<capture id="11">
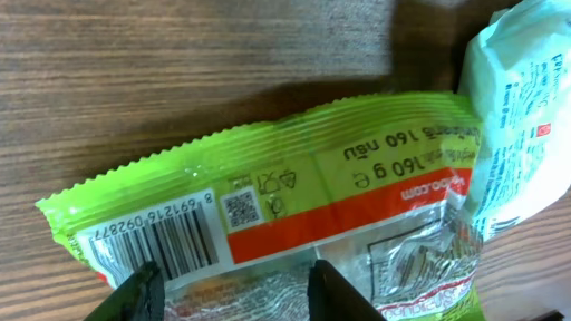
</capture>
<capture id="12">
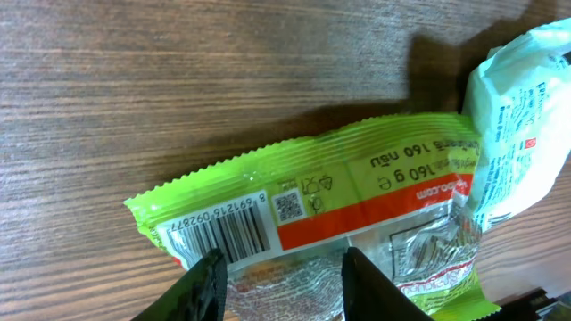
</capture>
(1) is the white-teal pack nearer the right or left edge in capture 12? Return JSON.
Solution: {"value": "right"}
